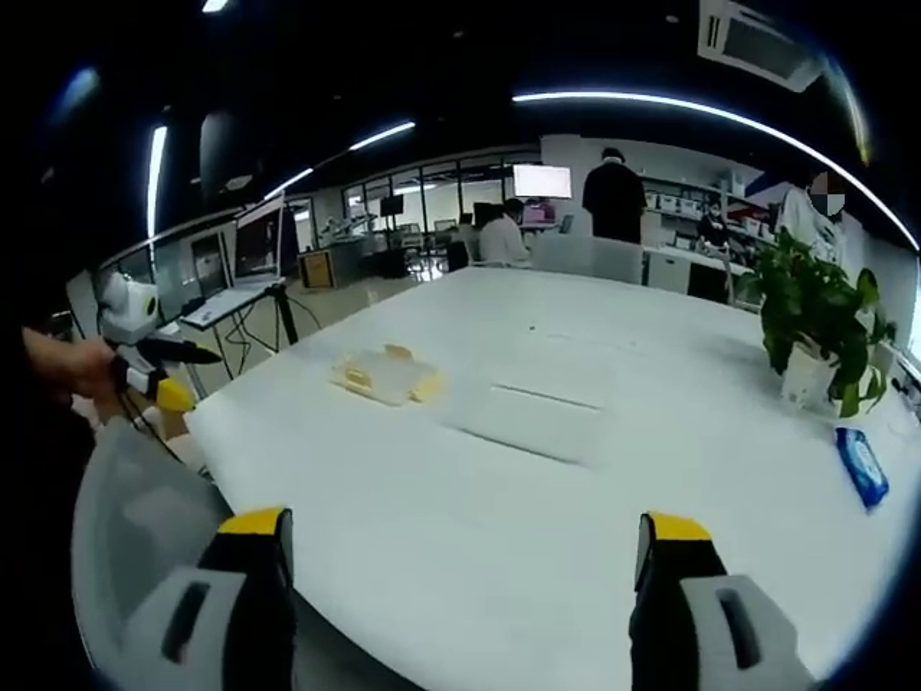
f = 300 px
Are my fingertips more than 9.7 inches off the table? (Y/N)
N.
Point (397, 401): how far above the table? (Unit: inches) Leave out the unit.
0.0
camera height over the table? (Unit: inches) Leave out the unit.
9.5
